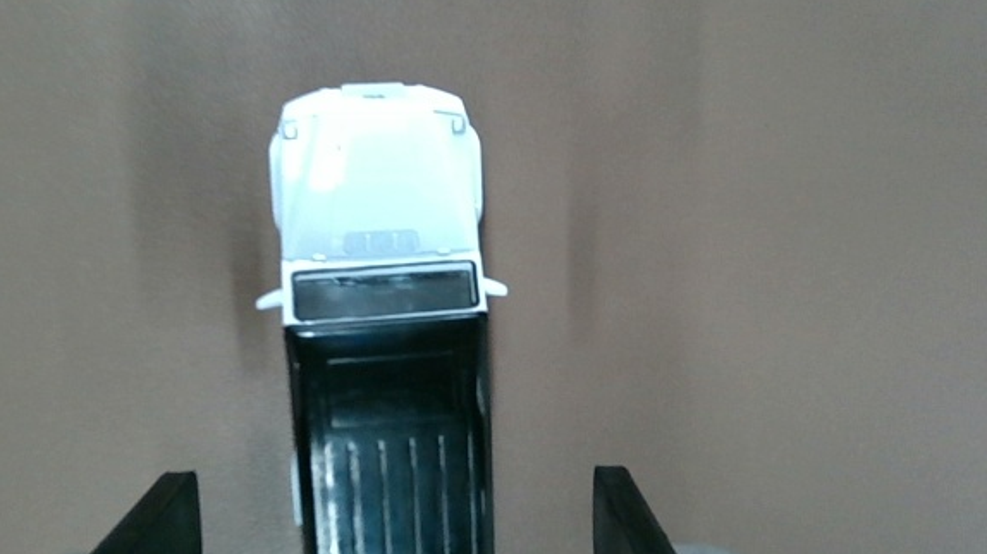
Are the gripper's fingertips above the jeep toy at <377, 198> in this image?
no
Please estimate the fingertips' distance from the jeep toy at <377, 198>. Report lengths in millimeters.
71
